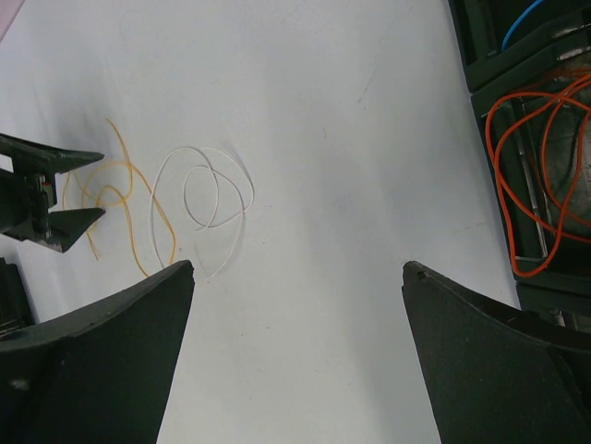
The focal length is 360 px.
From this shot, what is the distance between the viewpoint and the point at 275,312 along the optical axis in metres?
0.365

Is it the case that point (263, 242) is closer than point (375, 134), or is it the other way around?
point (375, 134)

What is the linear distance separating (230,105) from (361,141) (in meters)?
0.147

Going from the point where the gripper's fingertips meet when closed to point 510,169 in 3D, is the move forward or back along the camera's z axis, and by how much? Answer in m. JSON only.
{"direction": "forward", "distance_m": 0.059}

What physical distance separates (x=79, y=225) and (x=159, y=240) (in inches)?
4.43

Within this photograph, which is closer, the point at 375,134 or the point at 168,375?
the point at 168,375

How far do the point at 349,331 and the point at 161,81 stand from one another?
341 millimetres

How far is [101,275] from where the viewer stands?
1.740 feet

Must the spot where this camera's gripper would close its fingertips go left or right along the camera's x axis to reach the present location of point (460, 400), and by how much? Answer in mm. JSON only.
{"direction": "right", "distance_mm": 44}

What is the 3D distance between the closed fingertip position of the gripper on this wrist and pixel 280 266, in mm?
207

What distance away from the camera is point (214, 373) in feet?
1.393

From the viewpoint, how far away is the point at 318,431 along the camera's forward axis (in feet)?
1.166

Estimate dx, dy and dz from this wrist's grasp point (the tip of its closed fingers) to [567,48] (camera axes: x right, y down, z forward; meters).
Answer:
(0.120, -0.095, 0.009)

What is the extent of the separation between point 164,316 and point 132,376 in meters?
0.024

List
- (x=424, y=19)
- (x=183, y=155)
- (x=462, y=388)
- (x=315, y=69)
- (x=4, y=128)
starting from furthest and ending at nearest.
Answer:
(x=4, y=128), (x=183, y=155), (x=315, y=69), (x=424, y=19), (x=462, y=388)

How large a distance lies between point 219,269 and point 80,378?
329 millimetres

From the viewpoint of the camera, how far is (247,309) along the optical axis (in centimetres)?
38.4

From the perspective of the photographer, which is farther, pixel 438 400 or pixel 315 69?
pixel 315 69

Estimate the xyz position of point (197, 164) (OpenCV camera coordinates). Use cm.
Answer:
(-11.3, -6.6, 39.6)

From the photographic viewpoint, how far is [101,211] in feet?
1.623

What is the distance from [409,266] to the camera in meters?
0.139

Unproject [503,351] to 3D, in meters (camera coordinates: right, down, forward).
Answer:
(0.043, 0.027, 0.075)

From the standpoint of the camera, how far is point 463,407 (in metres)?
0.094

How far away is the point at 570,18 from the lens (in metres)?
0.157

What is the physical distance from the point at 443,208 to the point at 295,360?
20.6 cm

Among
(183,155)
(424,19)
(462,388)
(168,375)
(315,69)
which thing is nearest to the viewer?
(462,388)

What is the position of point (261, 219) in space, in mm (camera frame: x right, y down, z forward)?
(-38, -5, 358)
